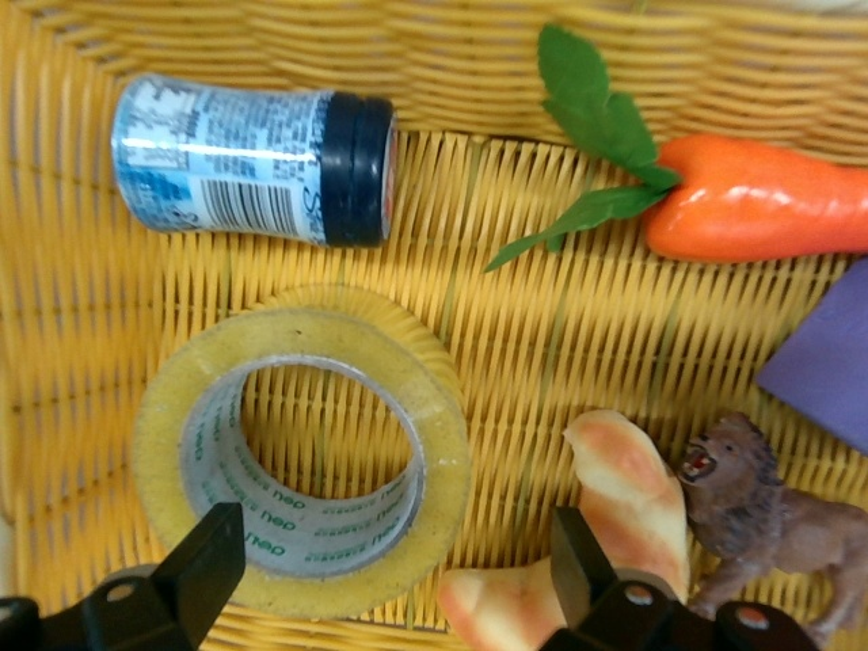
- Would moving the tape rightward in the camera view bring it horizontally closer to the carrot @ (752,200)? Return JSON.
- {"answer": "yes"}
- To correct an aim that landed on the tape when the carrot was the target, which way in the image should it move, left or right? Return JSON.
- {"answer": "right"}
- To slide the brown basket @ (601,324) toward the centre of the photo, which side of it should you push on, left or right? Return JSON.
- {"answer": "right"}
